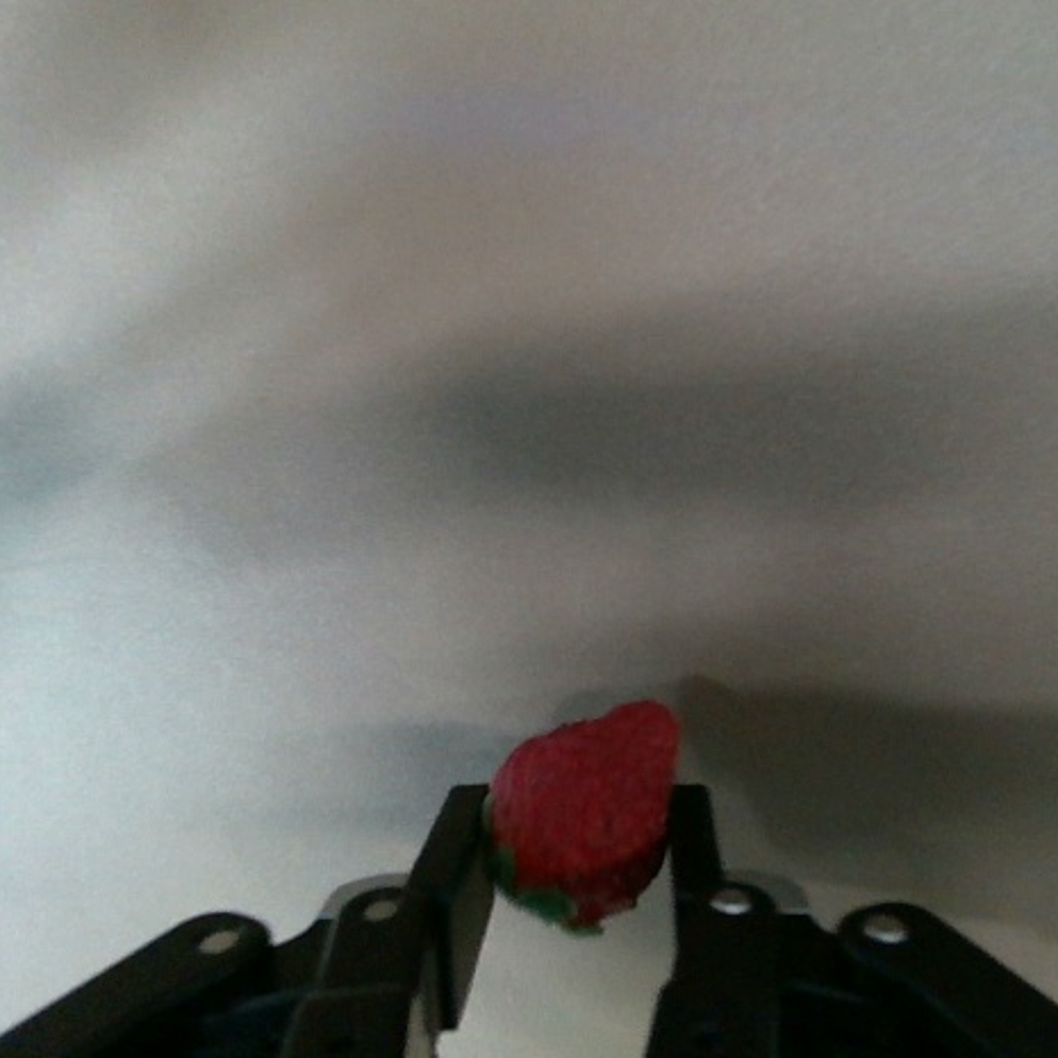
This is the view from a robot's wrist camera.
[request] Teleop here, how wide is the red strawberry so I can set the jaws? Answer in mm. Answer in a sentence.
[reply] The red strawberry measures 28 mm across.
